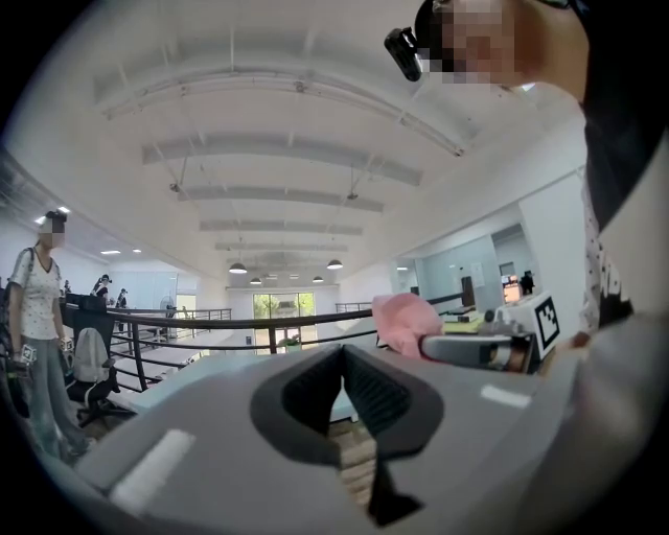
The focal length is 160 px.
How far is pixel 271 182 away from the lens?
3261mm

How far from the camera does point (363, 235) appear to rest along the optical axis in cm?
621.7

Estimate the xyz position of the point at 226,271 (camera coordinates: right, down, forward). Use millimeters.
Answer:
(-5206, 157, 6404)

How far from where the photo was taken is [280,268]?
684.0 cm

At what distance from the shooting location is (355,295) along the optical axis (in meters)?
6.484

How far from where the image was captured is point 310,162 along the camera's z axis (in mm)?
2605

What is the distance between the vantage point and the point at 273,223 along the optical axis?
16.207 ft

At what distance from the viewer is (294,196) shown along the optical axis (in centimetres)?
376.4

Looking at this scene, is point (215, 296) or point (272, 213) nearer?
point (272, 213)

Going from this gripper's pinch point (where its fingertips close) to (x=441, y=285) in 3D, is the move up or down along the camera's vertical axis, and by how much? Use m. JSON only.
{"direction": "down", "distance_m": 0.554}

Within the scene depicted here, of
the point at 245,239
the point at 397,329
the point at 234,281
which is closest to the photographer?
the point at 397,329

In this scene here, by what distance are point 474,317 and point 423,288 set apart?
406.1 cm

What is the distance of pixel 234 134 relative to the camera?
181.8 cm

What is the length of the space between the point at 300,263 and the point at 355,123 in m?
5.780

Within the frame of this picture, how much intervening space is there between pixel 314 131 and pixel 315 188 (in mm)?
1635

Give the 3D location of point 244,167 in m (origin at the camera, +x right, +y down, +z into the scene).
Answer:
(-1.944, -2.054, 2.632)

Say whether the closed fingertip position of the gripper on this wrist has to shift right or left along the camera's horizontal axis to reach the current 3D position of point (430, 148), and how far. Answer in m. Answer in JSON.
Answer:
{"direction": "right", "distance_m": 1.729}

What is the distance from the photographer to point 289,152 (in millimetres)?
2314

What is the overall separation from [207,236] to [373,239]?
6075 millimetres

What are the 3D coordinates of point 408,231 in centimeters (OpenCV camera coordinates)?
(193.4, -102.0, 416.7)

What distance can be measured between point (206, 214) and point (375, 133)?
16.418 ft

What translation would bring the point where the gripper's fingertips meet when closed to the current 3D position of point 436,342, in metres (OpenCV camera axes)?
(0.089, 0.021, 0.025)

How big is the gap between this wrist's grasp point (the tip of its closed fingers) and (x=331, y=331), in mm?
8315

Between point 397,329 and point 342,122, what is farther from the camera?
point 342,122

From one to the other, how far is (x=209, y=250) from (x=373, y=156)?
6.186 meters

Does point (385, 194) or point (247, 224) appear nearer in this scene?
point (385, 194)

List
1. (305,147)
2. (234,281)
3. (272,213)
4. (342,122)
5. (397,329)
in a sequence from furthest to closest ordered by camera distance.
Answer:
(234,281), (272,213), (305,147), (342,122), (397,329)
